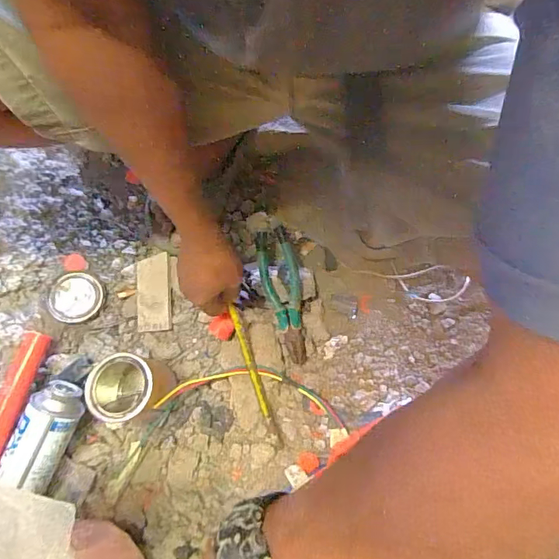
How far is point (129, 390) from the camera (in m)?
0.549
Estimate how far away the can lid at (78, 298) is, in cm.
65.6
